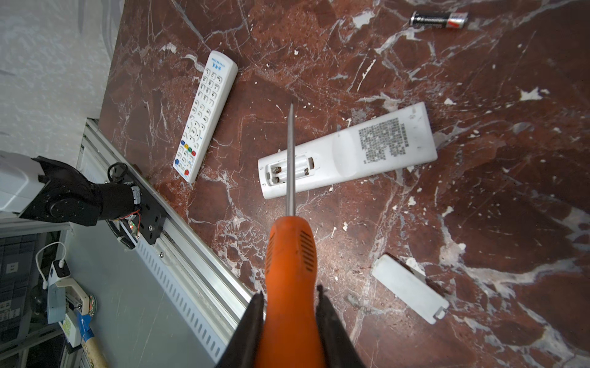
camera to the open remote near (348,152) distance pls About 20.5 cm.
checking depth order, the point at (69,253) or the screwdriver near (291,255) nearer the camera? The screwdriver near (291,255).
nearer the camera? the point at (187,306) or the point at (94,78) The point at (187,306).
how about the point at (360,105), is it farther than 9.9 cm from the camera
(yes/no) Yes.
